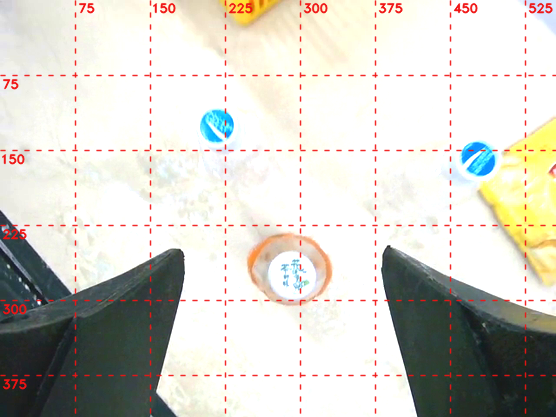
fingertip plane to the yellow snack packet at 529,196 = 20 centimeters
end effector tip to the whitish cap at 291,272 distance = 5 centimeters
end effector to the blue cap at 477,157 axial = 10 centimeters
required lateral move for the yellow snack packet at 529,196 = right
